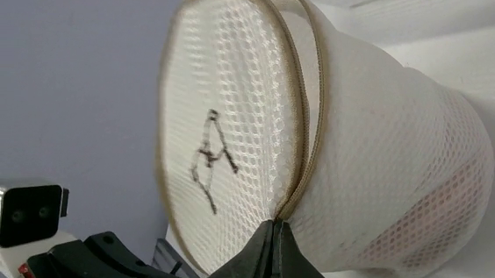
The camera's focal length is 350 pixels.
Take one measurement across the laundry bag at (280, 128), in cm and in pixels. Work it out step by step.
Real size ≈ 21.1 cm
Edge pixels: (159, 124), (488, 137)
Size in pixels = sqrt((488 - 159)^2 + (137 - 124)^2) = 329 px
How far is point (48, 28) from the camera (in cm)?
62.3
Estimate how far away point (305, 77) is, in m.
0.143
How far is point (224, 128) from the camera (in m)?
0.163
